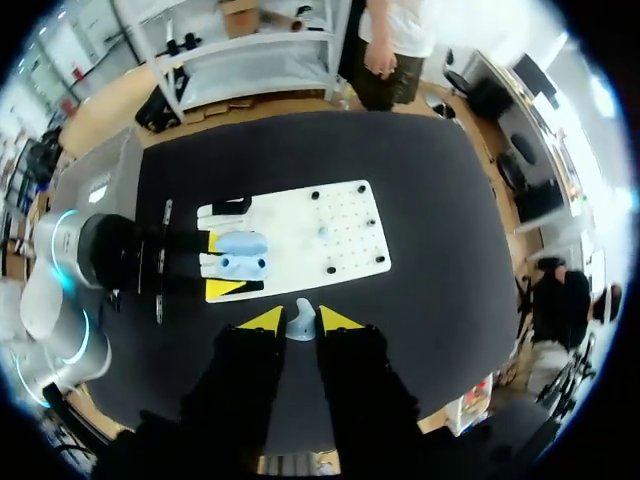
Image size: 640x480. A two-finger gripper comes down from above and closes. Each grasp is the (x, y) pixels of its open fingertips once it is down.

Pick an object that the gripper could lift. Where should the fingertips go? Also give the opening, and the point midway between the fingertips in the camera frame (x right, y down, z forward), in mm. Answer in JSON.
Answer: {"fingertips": [[233, 198], [235, 222]], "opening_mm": 41, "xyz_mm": [-116, -37, 319]}

